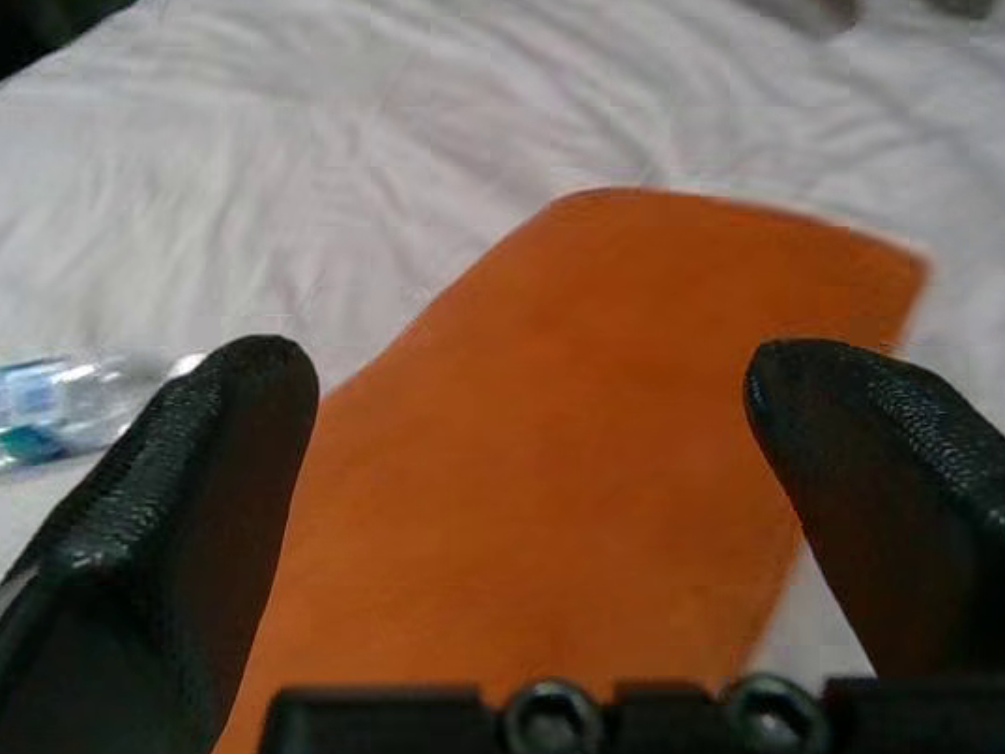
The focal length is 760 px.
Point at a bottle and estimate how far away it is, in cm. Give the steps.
Position in the image: (43, 410)
Endpoints: (31, 362), (55, 458)
Apparent span = √((55 − 31)² + (458 − 362)²) = 99 px
Actual span ≈ 5.7 cm
Depth = focal length × actual span ÷ apparent span = 760 × 5.7 ÷ 99 = 43.8 cm
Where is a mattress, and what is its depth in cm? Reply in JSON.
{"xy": [289, 143], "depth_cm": 66.7}
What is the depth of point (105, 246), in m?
0.57
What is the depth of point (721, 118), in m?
0.64
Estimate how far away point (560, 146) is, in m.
0.63
